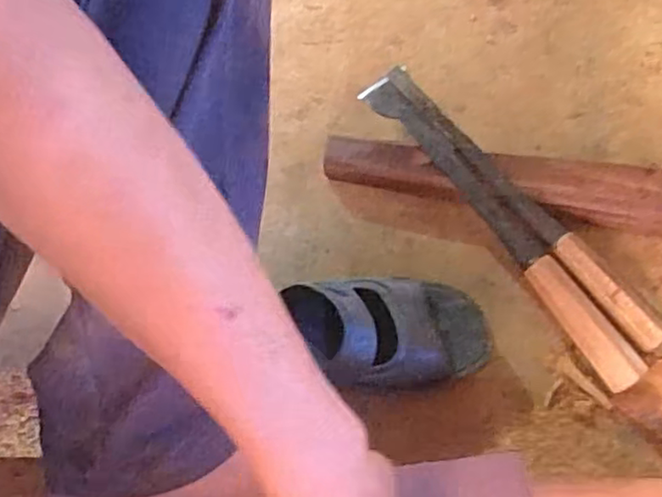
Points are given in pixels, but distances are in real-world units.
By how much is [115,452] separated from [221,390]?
0.506 feet

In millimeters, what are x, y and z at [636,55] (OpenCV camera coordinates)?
(347, -219, 731)

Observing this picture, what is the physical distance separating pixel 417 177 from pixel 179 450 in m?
0.360

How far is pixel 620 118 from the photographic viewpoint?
0.693 metres

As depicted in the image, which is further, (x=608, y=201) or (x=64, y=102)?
(x=608, y=201)

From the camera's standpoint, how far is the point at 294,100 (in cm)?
71.7

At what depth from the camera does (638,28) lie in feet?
2.462

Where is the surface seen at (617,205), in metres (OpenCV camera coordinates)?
(0.267, -0.040, 0.598)

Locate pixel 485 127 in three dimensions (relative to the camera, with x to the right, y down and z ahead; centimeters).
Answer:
(16.6, -12.9, 69.2)

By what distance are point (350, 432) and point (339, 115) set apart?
46.2cm

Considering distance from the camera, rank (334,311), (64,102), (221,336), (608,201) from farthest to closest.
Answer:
(608,201), (334,311), (221,336), (64,102)

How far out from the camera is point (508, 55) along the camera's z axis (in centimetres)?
73.6

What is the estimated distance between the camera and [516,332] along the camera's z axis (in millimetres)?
588

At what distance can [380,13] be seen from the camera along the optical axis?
2.552 feet

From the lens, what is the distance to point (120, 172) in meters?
0.228

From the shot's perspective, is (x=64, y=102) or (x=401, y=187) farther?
(x=401, y=187)

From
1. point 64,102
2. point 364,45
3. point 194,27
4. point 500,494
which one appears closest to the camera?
point 64,102

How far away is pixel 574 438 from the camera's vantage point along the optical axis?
53.7 cm

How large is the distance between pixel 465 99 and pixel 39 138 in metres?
0.565

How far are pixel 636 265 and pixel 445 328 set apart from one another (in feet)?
0.694

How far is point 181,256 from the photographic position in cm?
24.6

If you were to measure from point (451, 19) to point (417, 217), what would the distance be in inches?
10.97

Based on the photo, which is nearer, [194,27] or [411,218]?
[194,27]
